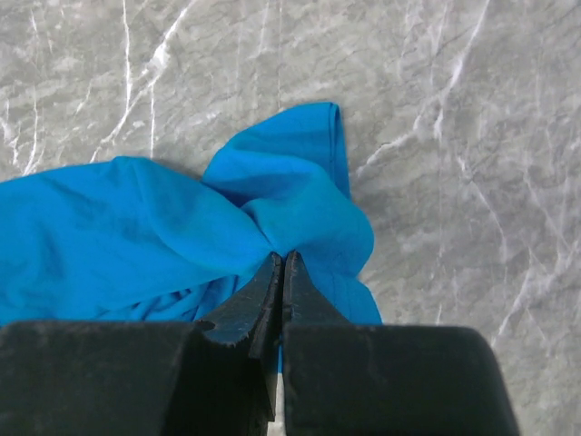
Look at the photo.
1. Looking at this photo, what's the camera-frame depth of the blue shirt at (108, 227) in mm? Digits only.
262
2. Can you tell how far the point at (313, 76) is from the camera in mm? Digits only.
265
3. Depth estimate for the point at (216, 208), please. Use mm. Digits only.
220
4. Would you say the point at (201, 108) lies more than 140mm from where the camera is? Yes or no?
Yes
